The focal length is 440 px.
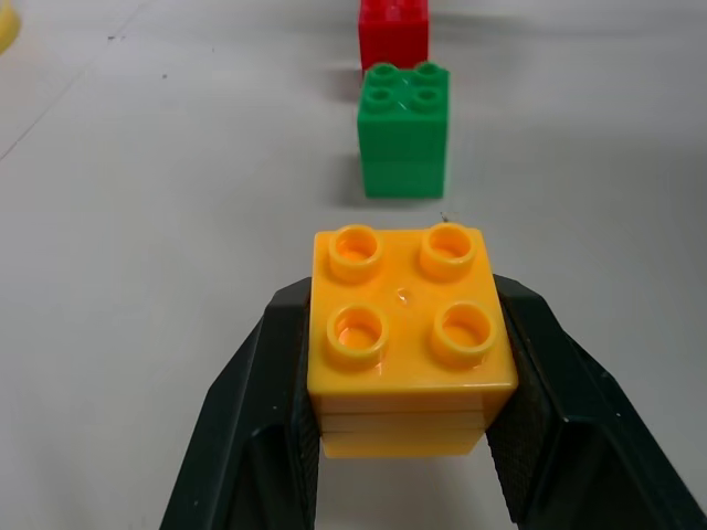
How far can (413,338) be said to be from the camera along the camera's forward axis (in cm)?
7.0

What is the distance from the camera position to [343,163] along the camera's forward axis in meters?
0.18

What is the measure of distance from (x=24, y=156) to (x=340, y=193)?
163mm

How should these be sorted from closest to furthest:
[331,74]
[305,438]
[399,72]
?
[305,438]
[399,72]
[331,74]

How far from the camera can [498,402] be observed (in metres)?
0.07

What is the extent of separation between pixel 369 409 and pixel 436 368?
1.3 cm

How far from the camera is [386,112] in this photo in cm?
14.4

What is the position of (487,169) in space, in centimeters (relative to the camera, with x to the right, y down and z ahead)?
(5.3, -3.9, 17.4)

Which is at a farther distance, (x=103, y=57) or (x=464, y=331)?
(x=103, y=57)

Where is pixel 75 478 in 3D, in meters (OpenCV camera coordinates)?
(-0.073, 0.056, 0.112)

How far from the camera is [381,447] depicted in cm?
8.3

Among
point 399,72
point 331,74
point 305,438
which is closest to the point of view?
point 305,438

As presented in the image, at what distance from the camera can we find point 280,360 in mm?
65

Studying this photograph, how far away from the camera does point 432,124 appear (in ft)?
0.46

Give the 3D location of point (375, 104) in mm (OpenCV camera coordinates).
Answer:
(7, -53, 142)

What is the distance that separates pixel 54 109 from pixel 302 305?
237 millimetres

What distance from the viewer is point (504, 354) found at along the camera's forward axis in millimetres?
68

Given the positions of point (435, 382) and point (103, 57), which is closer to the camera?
point (435, 382)

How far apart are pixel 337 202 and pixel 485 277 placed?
3.98 inches

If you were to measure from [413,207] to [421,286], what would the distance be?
0.10 metres

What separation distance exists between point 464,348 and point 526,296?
0.02 meters

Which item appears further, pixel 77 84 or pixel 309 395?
pixel 77 84

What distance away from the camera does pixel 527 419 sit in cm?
6.3
